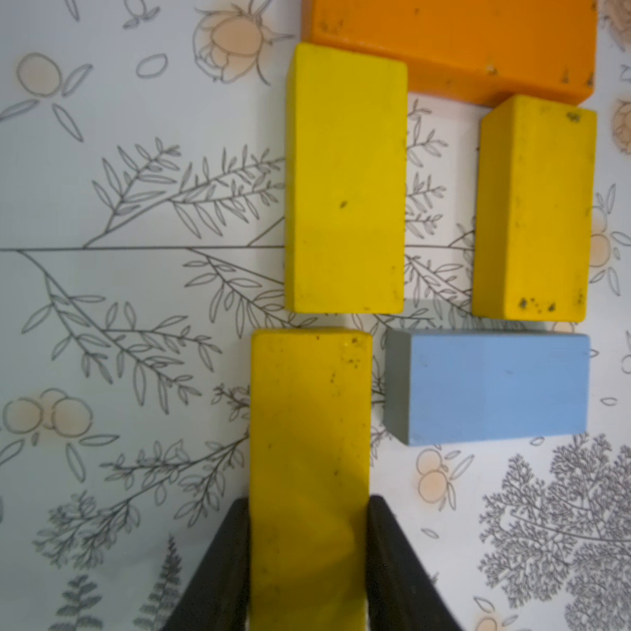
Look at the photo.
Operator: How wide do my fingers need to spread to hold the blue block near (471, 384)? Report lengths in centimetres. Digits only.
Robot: 2.8
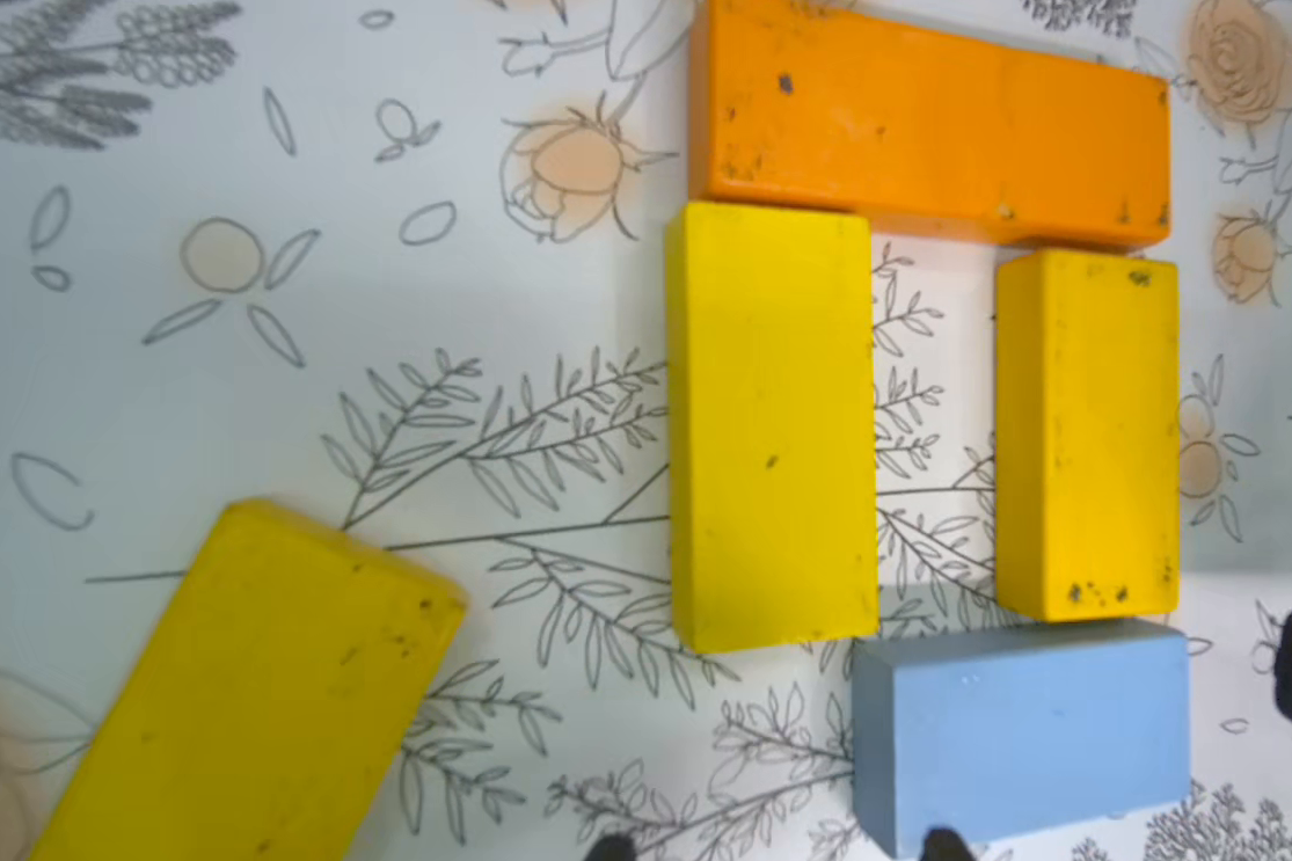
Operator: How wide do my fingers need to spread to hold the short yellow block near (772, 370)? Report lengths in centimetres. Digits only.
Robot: 3.1
